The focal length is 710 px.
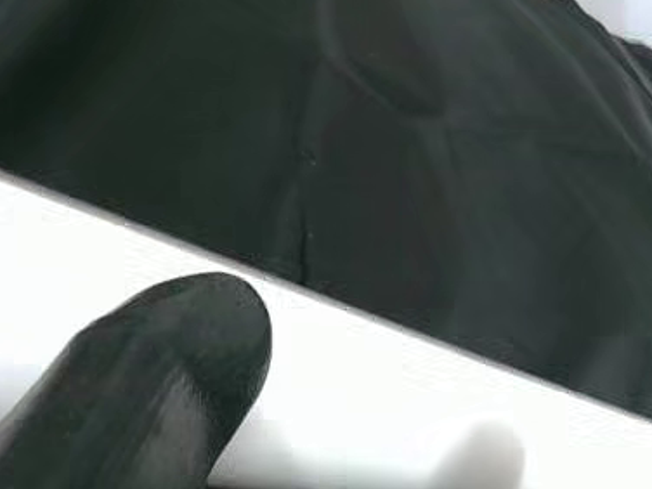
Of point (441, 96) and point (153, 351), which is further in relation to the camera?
point (441, 96)

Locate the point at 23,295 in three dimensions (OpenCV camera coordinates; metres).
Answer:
(-0.041, 0.007, 0.102)

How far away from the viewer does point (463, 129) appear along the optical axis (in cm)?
29.9

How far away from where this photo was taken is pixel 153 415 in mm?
68

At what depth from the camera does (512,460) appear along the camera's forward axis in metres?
0.142

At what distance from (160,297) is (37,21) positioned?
165 millimetres

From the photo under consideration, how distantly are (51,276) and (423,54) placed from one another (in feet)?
0.864

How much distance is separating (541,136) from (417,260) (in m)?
0.150

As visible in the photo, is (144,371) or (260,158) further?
(260,158)

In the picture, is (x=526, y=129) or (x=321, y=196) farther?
(x=526, y=129)

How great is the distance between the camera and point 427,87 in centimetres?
31.1

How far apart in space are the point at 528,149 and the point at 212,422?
265mm

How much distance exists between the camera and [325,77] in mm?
275

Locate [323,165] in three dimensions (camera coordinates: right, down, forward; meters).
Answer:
(0.000, -0.026, 0.233)

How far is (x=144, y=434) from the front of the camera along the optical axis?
0.067 metres

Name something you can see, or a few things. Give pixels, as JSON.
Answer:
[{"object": "leg", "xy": [422, 418]}]

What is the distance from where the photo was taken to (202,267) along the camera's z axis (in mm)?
119

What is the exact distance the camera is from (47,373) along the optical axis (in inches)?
2.82
